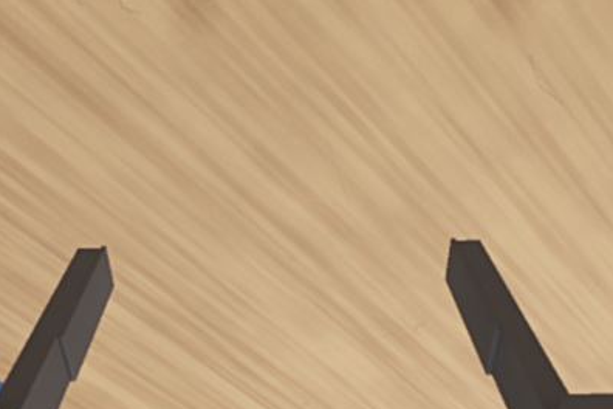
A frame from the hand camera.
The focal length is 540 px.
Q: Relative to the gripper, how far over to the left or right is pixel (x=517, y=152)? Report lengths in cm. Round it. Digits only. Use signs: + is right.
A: 8
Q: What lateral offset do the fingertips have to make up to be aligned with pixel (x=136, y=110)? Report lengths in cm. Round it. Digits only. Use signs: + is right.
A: -5
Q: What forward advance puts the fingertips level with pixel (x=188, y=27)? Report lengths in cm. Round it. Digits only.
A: 6
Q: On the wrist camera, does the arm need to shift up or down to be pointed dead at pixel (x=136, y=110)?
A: up
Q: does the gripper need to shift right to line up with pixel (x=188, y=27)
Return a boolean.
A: false
